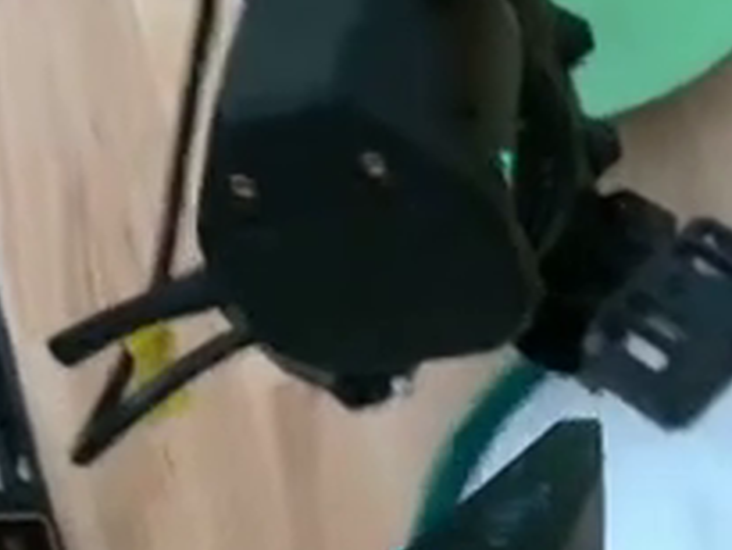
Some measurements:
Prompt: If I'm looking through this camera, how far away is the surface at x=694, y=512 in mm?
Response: 414

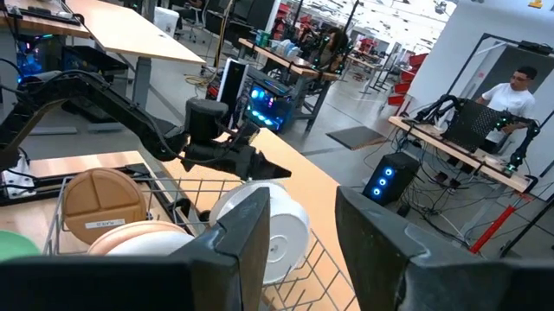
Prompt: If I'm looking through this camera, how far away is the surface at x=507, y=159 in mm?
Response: 2552

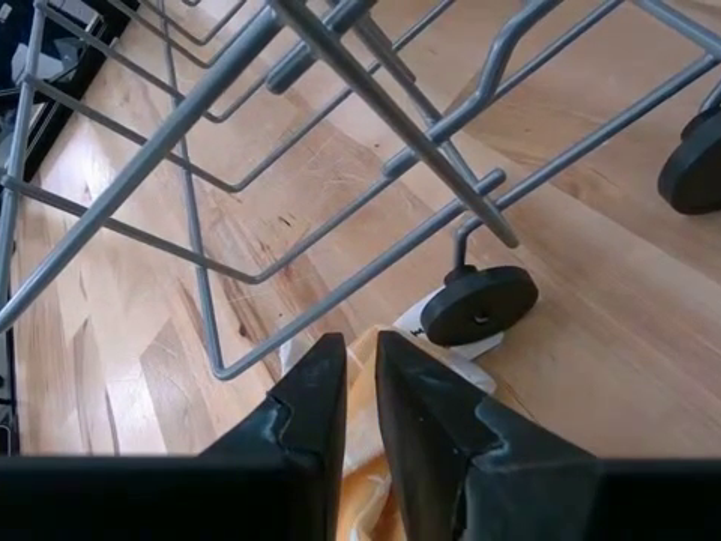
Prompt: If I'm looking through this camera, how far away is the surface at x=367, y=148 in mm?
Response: 273

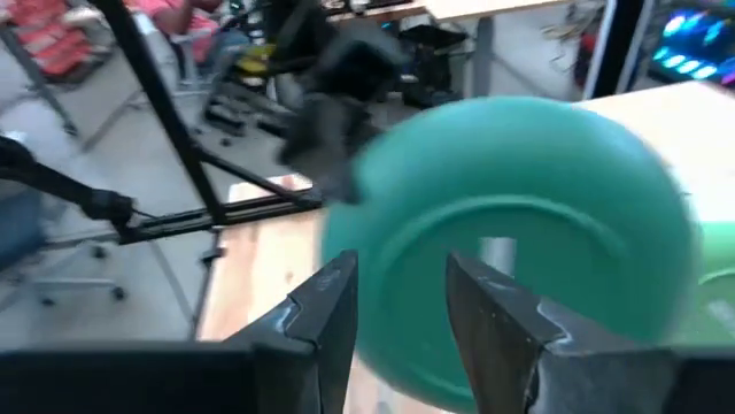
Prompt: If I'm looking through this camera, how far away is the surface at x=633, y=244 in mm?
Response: 185

